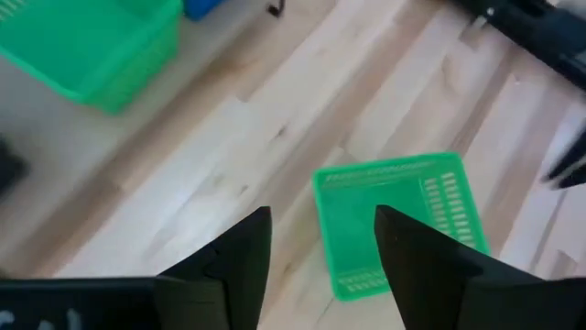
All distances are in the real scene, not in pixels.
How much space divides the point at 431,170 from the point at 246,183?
0.660 ft

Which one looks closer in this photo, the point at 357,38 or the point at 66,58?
the point at 66,58

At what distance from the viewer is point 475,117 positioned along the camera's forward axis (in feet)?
1.263

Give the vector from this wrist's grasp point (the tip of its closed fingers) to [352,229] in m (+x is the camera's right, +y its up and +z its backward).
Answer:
(0.051, -0.048, -0.213)

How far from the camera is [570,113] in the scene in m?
0.411

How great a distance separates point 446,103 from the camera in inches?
15.13

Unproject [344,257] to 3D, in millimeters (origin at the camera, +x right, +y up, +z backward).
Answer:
(52, -94, -314)

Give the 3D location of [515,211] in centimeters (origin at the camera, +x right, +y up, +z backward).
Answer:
(26.8, -5.3, -35.7)

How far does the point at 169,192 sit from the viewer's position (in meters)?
0.313

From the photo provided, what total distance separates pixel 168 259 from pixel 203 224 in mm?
48

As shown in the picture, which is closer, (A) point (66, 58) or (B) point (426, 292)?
(B) point (426, 292)

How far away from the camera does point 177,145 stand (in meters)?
0.325

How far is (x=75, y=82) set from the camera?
0.266 m

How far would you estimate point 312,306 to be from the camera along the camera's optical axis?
300mm

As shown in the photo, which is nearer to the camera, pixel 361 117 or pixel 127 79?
pixel 127 79

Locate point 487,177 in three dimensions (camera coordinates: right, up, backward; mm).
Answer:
(237, -12, -364)

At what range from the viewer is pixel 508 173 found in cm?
37.0

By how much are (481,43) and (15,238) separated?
1.903ft

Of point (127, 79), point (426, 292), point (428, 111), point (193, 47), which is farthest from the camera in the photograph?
point (428, 111)

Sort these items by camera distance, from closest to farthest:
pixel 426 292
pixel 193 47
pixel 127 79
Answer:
pixel 426 292 → pixel 127 79 → pixel 193 47

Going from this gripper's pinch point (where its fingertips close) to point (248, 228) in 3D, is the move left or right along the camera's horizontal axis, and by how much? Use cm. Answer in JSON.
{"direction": "left", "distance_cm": 2.3}

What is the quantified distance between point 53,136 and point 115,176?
66mm

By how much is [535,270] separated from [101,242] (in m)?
0.478

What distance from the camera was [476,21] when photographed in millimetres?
426

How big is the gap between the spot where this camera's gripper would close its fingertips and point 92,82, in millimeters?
197

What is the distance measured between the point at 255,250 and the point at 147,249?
26.8 cm

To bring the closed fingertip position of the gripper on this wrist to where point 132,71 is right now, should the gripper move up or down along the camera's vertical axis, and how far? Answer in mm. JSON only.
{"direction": "up", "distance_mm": 96}
